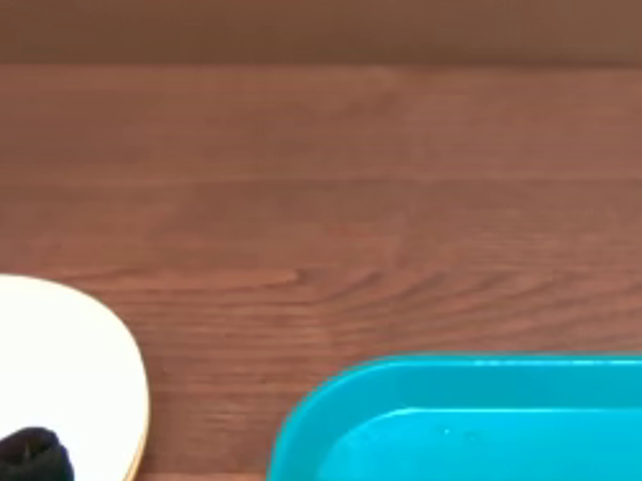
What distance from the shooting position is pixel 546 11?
56.3 cm

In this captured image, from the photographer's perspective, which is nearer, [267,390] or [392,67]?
[267,390]

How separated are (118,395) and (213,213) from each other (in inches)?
6.38

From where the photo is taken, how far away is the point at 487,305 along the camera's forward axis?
379mm

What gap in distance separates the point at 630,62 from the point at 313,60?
235 mm

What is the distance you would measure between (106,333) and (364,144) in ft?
0.738

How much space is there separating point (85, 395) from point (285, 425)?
7.8 centimetres

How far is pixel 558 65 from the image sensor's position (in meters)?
0.585

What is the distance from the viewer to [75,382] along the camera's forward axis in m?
0.342

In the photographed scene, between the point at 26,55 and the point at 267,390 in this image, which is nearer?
the point at 267,390

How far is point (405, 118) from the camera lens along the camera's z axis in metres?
0.542

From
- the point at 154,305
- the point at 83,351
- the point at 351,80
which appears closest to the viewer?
the point at 83,351

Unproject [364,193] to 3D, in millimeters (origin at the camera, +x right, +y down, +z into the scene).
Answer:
(25, -27, 470)

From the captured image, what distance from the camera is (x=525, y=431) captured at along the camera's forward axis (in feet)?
1.023

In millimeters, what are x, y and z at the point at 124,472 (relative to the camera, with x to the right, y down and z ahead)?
(-61, 74, 288)

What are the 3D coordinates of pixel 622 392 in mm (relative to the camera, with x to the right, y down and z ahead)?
(117, 60, 313)

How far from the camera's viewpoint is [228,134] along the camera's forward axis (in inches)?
21.46

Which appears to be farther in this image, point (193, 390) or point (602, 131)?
point (602, 131)

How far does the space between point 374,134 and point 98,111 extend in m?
0.193

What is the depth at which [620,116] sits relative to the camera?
0.520m

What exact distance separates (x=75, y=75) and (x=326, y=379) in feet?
1.271

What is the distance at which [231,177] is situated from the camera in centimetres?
49.8

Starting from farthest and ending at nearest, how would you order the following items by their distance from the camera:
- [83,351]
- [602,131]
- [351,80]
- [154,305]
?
[351,80], [602,131], [154,305], [83,351]
